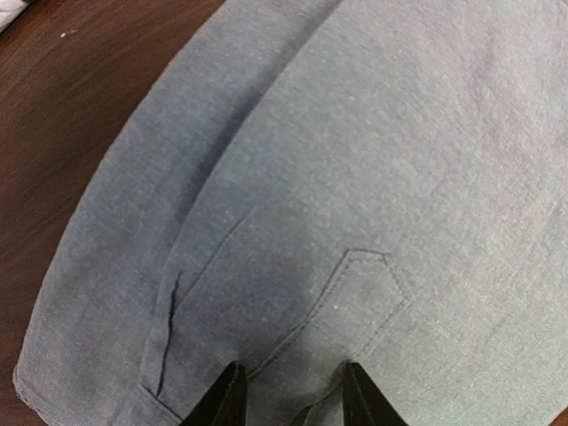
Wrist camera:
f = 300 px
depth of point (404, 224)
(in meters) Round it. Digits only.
0.10
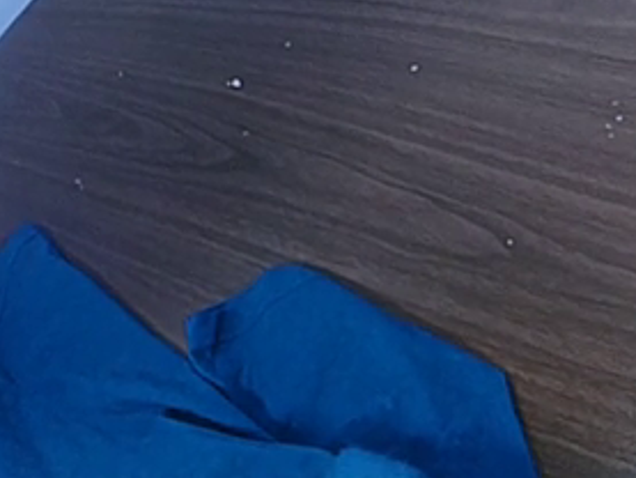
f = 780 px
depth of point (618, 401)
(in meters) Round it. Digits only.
0.34
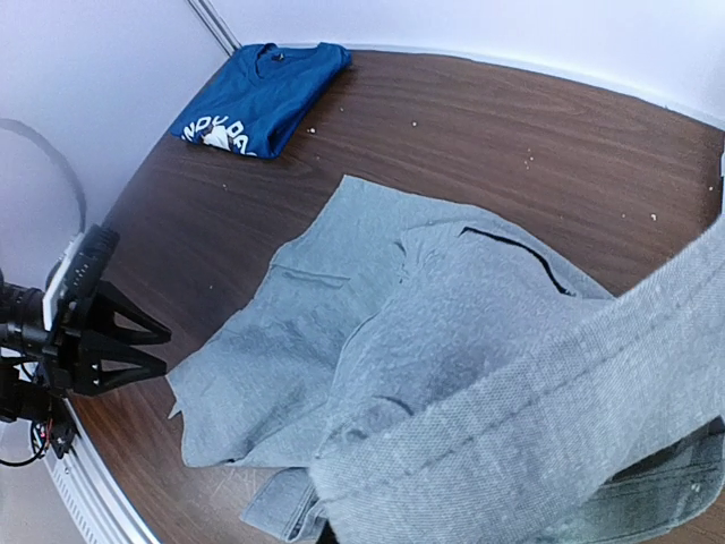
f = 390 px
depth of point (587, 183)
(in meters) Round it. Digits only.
0.32
